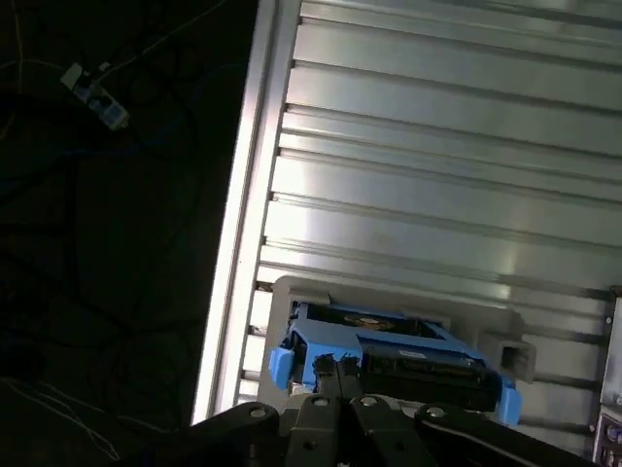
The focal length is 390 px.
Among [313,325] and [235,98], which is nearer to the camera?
[313,325]

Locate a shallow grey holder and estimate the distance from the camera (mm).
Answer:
[491,315], 328 mm

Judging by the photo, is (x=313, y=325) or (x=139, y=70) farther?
(x=139, y=70)

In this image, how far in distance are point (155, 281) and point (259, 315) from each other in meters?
0.902

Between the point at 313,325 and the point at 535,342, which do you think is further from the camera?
the point at 535,342

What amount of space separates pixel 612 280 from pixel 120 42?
1320mm

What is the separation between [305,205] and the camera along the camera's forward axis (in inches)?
13.23

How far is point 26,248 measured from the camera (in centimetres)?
112.5

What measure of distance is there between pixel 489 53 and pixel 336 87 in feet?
0.450

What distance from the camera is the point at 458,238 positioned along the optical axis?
0.333 meters

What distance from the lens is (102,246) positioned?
113.2 cm

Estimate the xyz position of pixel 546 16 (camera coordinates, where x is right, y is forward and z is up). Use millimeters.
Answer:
(207, 334, 195)

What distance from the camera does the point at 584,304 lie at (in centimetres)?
33.1

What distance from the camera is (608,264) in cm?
33.1

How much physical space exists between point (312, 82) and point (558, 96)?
215mm

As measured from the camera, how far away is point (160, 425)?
1147mm

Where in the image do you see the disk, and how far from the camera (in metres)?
(408, 363), 0.185 metres

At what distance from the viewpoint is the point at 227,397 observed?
33.4 centimetres

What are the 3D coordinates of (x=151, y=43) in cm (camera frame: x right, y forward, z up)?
(-48.0, 114.4, 58.5)
